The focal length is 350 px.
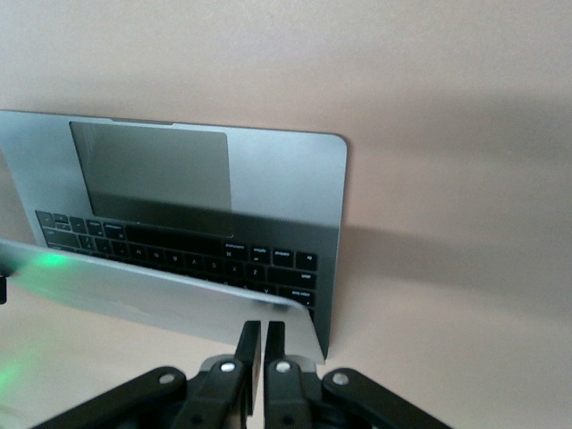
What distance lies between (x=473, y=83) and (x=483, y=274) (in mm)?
134

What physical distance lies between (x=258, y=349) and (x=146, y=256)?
0.683ft

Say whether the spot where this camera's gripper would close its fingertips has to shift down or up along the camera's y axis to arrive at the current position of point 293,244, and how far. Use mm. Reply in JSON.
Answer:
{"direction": "up", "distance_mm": 38}

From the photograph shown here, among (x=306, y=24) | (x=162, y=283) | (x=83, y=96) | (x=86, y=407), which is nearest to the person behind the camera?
(x=86, y=407)

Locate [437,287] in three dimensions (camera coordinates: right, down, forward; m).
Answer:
(0.114, 0.055, 0.263)

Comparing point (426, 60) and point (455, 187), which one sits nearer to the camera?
point (426, 60)

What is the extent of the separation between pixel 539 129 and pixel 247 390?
0.699 feet

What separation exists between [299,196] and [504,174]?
13.3 cm

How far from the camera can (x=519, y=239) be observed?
232 mm

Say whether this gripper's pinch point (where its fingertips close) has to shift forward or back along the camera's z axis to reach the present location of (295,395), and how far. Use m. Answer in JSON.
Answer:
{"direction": "back", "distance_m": 0.066}

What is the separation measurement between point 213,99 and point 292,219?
0.103 metres

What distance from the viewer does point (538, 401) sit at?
286 mm

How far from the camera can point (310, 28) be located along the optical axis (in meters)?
0.209

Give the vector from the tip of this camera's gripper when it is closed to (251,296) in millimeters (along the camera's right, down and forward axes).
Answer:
(-8, -19, 11)

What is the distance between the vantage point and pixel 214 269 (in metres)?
0.300

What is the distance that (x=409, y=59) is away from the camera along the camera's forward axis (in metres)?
0.203

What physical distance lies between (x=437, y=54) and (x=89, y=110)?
25.4cm

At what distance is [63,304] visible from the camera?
38.6 cm

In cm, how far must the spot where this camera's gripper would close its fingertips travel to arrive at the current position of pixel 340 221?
11.6

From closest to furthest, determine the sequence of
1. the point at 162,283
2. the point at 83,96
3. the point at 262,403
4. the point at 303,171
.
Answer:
the point at 162,283
the point at 303,171
the point at 83,96
the point at 262,403

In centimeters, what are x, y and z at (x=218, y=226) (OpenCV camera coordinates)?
(-5.6, 0.9, 27.9)

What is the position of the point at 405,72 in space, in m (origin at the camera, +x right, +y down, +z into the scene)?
(0.070, -0.086, 0.206)

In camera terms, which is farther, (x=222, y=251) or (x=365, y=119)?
(x=222, y=251)

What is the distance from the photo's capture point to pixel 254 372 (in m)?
0.132

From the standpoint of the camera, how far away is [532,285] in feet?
0.799

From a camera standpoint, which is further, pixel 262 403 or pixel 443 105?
pixel 262 403

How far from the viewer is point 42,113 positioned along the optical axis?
0.280 meters
